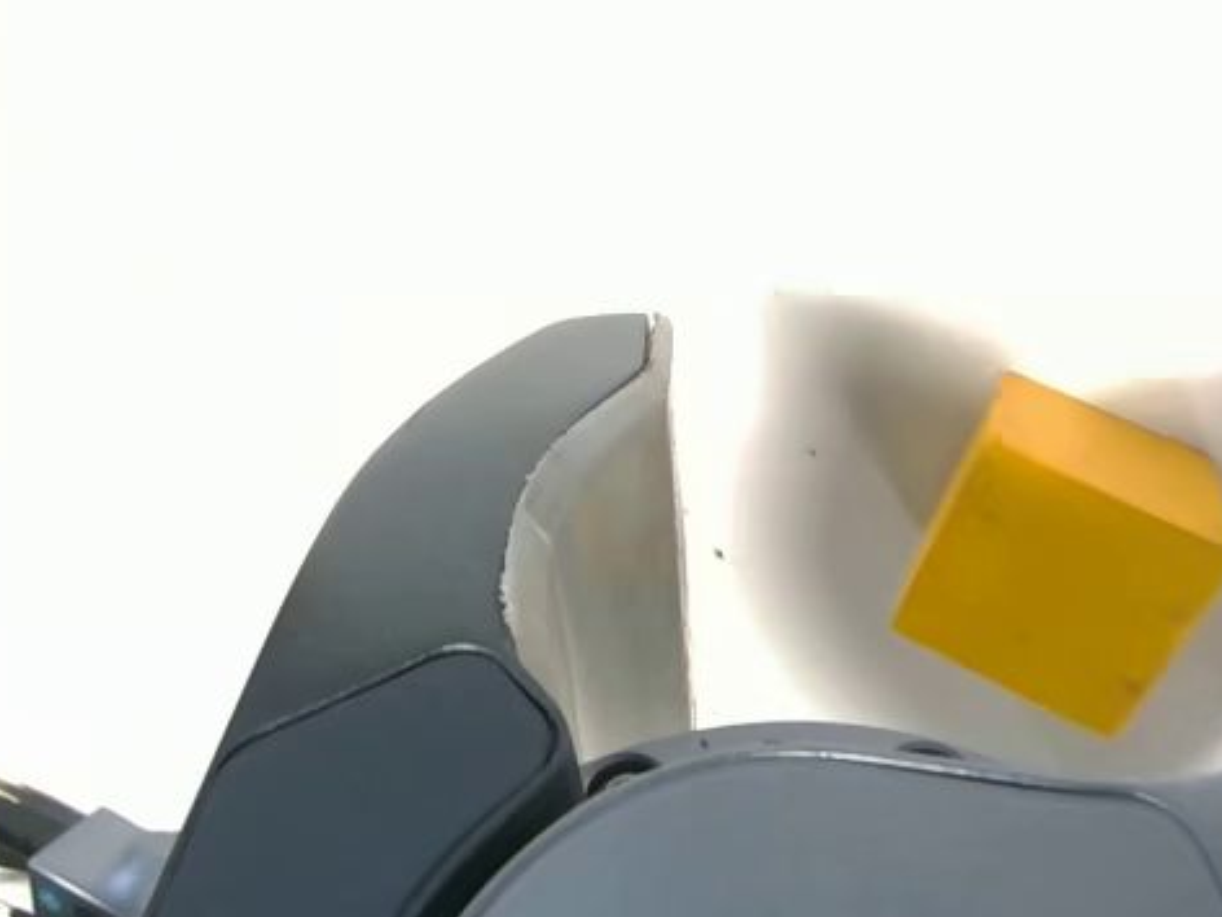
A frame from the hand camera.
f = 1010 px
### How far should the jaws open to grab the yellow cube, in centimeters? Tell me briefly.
4.2 cm, roughly.

